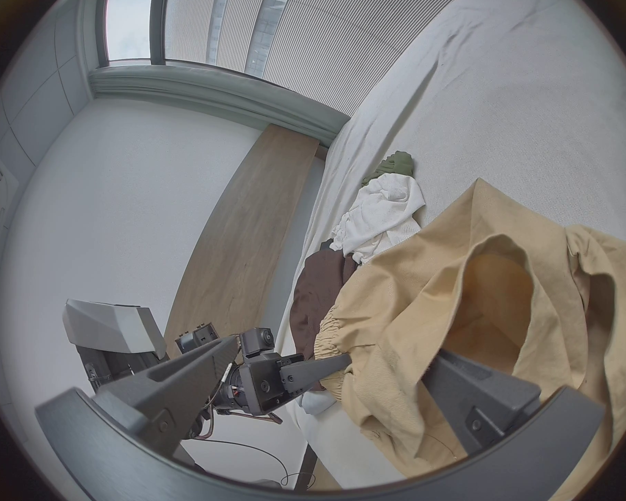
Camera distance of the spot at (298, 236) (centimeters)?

92.9 cm from the camera.

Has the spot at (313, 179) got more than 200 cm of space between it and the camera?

no

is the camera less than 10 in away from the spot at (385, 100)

no

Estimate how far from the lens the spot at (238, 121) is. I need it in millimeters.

It's 1081 mm away.

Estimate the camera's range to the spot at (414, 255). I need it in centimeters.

The depth is 17.2 cm.

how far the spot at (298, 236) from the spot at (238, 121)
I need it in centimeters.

They're about 101.7 cm apart.

